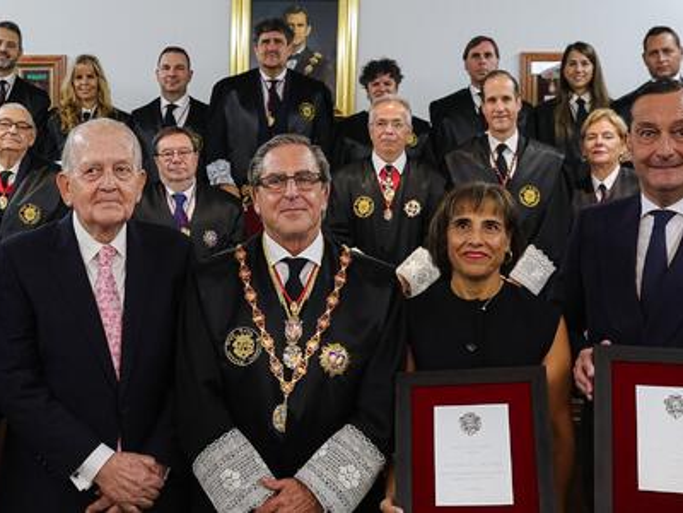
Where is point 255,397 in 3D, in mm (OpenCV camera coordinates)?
(-208, 339, 2461)

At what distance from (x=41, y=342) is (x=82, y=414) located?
0.20 metres

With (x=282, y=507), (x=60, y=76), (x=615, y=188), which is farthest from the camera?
(x=60, y=76)

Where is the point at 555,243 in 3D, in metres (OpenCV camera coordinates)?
(0.98, -0.06, 4.74)

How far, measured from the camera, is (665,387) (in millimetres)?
2309

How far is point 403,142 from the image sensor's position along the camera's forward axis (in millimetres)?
4804

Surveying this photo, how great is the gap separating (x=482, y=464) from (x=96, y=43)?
19.9ft

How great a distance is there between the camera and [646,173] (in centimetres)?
249

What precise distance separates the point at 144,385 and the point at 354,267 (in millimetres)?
596

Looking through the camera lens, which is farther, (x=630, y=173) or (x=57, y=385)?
(x=630, y=173)

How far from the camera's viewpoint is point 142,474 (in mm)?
2408

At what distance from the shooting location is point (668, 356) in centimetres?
231

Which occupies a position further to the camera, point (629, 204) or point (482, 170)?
point (482, 170)

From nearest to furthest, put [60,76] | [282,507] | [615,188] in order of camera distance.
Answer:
[282,507]
[615,188]
[60,76]

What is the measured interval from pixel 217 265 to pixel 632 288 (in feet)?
3.32

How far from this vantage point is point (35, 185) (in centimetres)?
464

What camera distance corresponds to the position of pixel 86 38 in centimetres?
758

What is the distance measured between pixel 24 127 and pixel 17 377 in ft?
8.39

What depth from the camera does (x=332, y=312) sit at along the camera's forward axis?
8.20 feet

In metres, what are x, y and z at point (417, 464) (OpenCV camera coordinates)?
(0.17, 0.47, 2.32)

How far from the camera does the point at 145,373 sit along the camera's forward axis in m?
2.50

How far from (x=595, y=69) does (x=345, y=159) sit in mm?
1503
